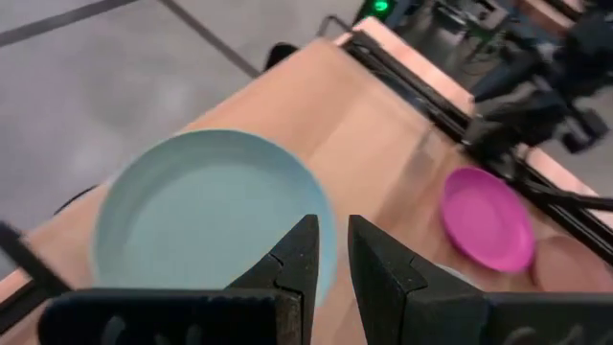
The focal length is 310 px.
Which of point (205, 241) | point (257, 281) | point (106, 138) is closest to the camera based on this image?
point (257, 281)

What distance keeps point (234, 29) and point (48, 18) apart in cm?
88.6

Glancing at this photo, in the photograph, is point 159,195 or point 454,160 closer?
point 159,195

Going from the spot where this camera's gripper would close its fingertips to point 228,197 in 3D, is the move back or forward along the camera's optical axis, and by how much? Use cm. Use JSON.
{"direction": "forward", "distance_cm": 16.8}

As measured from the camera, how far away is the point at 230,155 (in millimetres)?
291

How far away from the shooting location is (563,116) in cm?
36.6

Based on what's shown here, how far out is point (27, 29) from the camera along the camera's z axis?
1395 millimetres

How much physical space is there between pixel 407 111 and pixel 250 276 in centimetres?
39.9

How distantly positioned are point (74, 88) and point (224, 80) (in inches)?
25.96

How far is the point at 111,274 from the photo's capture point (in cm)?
21.6

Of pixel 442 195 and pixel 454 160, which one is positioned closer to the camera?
pixel 442 195

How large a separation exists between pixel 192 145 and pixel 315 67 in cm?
19.9

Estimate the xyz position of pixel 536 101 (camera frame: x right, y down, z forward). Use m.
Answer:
(0.276, -0.090, 0.371)

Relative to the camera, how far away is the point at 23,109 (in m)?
1.22

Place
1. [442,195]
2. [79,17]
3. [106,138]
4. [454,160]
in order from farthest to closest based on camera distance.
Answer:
[79,17], [106,138], [454,160], [442,195]

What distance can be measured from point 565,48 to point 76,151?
1487 mm

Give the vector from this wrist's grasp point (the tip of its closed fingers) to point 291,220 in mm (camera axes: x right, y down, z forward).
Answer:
(-26, 23, 176)

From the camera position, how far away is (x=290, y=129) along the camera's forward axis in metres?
0.34

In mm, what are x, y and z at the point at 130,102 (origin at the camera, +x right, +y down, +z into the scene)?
(-803, -331, 1390)

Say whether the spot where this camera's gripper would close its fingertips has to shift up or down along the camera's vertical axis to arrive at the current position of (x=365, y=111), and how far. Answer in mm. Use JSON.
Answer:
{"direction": "up", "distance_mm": 100}

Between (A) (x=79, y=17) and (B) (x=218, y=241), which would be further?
(A) (x=79, y=17)

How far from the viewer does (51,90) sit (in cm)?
129.7

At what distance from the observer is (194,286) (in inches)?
9.29

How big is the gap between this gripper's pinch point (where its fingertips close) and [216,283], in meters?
0.17

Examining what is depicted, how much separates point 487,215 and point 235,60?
153.3 centimetres

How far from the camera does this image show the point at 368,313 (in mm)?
83

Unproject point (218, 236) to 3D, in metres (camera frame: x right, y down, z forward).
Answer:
(-0.075, 0.051, 0.260)
